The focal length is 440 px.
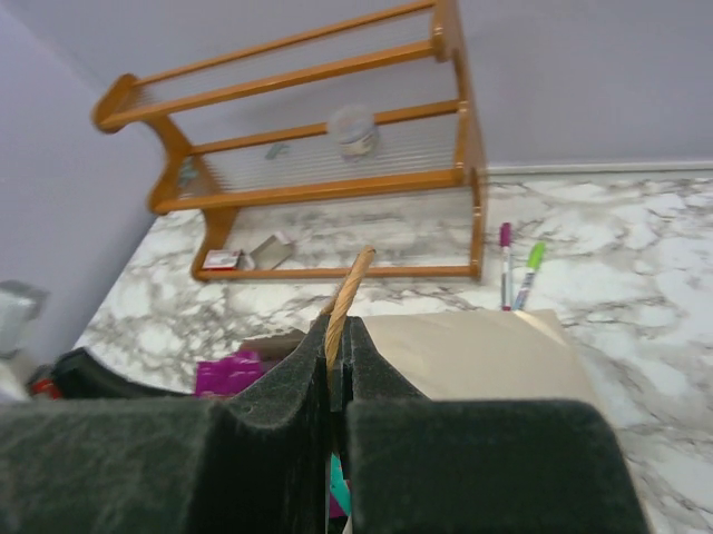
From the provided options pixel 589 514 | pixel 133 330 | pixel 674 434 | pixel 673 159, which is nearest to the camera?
pixel 589 514

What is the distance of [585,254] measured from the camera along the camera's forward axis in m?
0.56

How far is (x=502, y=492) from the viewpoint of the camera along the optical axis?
0.099ft

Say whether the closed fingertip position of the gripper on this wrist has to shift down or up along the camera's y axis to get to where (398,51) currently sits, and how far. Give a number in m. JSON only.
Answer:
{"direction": "up", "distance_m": 0.234}

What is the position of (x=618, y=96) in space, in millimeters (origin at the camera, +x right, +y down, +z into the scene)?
(325, -216, 541)

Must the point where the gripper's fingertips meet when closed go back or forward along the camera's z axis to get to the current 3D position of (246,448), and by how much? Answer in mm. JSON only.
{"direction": "back", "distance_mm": 111}

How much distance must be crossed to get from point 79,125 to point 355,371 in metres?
0.96

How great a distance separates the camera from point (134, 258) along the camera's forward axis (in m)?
0.91

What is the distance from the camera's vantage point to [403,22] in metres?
0.47

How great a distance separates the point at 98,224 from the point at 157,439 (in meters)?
1.00

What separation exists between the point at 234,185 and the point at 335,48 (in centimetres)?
25.7

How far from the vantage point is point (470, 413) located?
0.111ft

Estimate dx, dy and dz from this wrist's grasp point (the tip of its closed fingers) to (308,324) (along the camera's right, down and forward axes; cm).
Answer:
(-6.8, 6.4, 50.2)

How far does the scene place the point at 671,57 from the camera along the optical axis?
488mm

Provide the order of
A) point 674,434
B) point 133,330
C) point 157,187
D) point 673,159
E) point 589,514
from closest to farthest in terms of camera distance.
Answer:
point 589,514
point 674,434
point 673,159
point 157,187
point 133,330

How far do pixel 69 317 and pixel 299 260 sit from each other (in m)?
0.49

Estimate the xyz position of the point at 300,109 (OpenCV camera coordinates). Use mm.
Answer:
(-96, -263, 721)

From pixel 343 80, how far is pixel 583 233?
1.313 feet

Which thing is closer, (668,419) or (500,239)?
(668,419)

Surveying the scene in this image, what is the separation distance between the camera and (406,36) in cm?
45.7

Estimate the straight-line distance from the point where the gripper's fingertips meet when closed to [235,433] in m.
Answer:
0.12

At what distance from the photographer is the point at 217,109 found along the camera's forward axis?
2.579ft

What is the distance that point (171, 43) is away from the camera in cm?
70.1

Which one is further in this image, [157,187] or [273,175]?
[157,187]

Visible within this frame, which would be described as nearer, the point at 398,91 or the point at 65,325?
the point at 398,91

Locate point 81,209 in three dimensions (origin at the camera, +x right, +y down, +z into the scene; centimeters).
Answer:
(-54.2, -11.6, 85.0)

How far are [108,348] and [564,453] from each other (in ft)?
2.92
